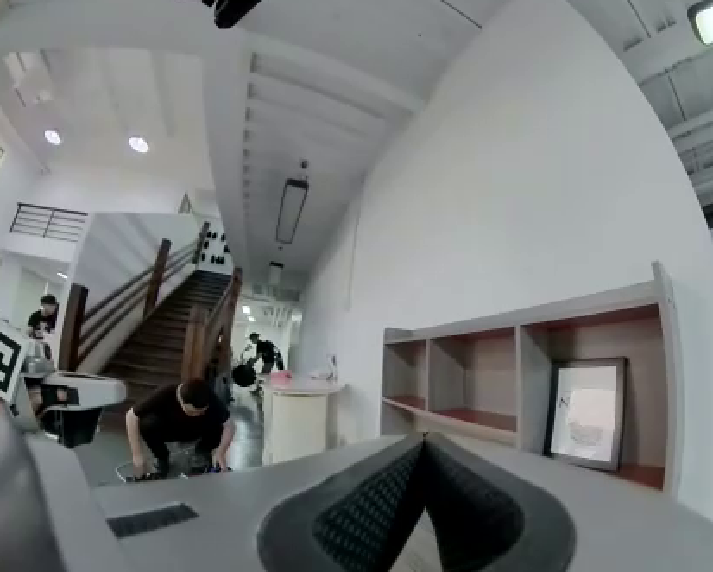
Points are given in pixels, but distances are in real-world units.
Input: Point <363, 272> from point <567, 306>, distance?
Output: 4.9 feet.
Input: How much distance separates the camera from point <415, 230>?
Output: 4.0 feet.
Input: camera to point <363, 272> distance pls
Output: 6.1 feet.
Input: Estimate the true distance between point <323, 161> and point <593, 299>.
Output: 8.0 feet.
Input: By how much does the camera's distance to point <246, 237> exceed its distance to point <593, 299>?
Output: 11.1 feet.
